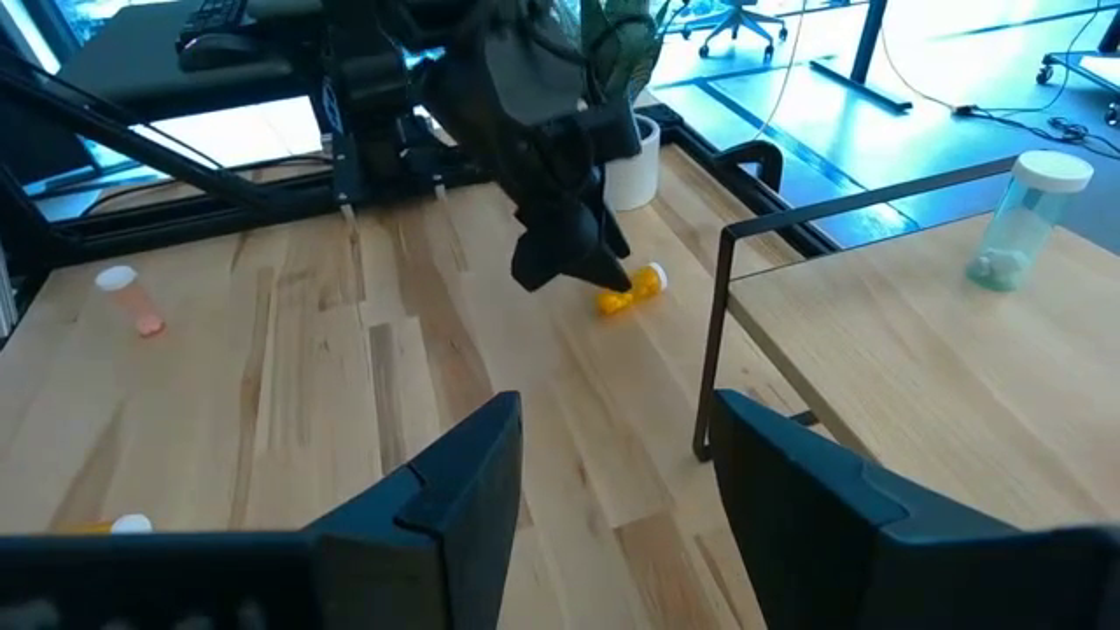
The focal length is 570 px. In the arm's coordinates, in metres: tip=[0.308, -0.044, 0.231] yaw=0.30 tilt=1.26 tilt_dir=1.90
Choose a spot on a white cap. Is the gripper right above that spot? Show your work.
White cap: pixel (1052, 172)
Spot straight below the gripper: below the picture
Gap right in the picture ~ 0.190 m
Gap up in the picture ~ 0.152 m
Picture right, in the arm's axes = (cos(yaw), sin(yaw)) = (cos(0.30), sin(0.30)) = (0.955, 0.296)
Picture up, in the arm's axes = (-sin(yaw), cos(yaw)) = (-0.296, 0.955)
Move = gap right * picture right + gap up * picture up = 0.190 * (0.955, 0.296) + 0.152 * (-0.296, 0.955) = (0.136, 0.201) m
Target = tip + move = (0.308, -0.044) + (0.136, 0.201) = (0.444, 0.157) m
Distance to move = sqrt(0.136**2 + 0.201**2) = 0.243 m
Lined up (within 0.02 m)? 0.243 >= 0.02, so no
